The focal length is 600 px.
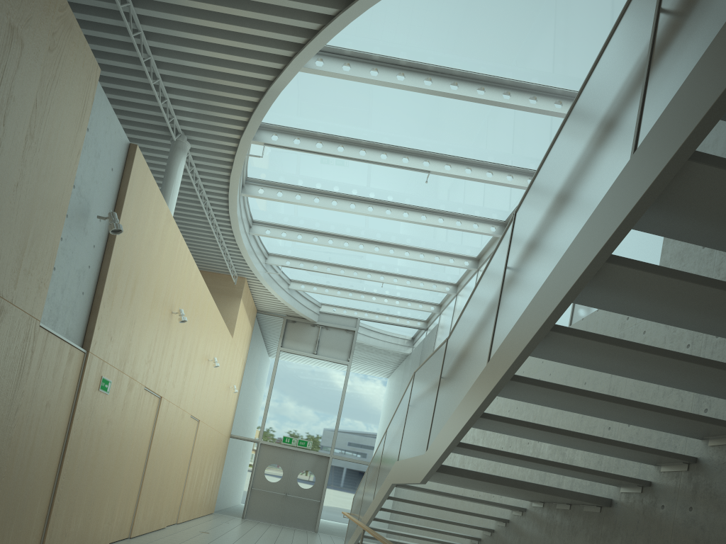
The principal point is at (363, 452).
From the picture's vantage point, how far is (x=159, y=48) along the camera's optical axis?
20.2ft

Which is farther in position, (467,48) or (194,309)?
(194,309)

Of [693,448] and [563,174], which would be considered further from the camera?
[693,448]

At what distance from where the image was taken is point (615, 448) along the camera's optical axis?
397 centimetres

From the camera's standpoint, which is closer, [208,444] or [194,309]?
[194,309]

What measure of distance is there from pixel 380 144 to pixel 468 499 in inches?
199

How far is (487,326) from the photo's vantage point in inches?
151

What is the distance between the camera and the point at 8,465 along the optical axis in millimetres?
4633

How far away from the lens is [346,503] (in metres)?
16.5

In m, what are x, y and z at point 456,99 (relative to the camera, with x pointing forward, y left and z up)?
(7.07, -1.10, 4.15)

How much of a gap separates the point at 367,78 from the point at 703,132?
5.77 m

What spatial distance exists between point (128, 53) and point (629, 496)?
649 centimetres

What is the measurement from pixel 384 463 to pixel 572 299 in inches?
203

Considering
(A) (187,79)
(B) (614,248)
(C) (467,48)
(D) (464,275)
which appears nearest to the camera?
(B) (614,248)

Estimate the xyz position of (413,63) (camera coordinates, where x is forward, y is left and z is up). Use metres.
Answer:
(6.53, -0.55, 4.22)

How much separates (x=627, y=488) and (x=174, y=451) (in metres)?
7.43

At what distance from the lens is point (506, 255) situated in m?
3.69

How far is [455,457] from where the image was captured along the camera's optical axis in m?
10.5

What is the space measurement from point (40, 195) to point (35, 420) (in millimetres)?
1738

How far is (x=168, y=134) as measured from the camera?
7.71 metres

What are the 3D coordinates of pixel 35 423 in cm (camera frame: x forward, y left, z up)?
(494, 268, 23)

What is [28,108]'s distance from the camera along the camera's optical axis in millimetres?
3886

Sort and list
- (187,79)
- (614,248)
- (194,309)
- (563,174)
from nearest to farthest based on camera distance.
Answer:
1. (614,248)
2. (563,174)
3. (187,79)
4. (194,309)
